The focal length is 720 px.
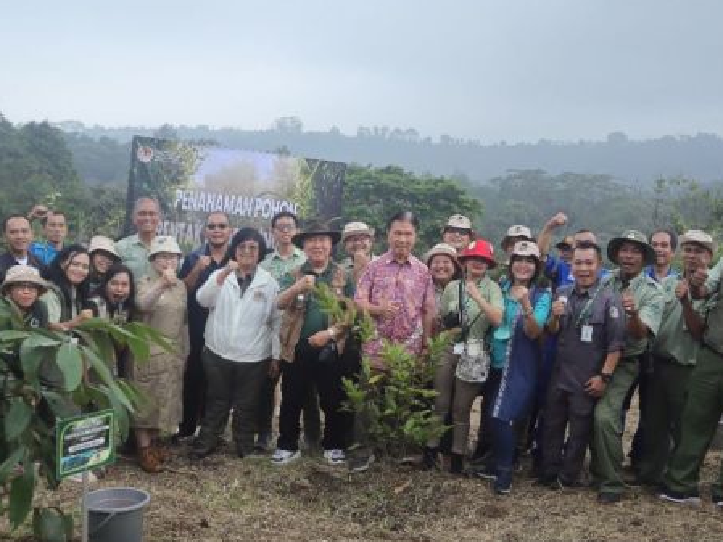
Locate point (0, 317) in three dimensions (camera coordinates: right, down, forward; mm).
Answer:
(-1550, 201, 3025)

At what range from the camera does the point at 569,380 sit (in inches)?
203

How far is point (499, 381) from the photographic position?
536cm

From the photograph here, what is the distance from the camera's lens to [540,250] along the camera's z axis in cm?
566

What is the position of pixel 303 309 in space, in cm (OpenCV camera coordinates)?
(-44, 29, 547)

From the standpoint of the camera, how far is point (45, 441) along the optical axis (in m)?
3.03

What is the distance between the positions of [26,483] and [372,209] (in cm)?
2762

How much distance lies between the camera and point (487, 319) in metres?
5.31

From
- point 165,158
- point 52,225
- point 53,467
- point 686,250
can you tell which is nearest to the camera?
point 53,467

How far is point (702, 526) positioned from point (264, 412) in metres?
3.22

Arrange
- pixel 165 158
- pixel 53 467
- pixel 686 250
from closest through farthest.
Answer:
pixel 53 467
pixel 686 250
pixel 165 158

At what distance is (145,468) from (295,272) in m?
1.86

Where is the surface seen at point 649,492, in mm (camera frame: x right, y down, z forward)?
(2085, 1611, 5360)

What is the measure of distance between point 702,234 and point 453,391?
2094 mm

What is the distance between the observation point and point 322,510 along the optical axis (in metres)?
4.76

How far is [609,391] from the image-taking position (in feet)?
17.0

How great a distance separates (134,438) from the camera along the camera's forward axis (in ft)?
18.1

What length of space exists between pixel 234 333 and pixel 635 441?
336 centimetres

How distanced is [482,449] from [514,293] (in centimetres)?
155

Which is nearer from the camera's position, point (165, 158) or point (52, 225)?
point (52, 225)

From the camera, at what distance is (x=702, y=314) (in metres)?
5.10

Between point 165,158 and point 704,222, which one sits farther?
point 704,222

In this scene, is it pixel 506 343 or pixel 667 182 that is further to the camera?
pixel 667 182
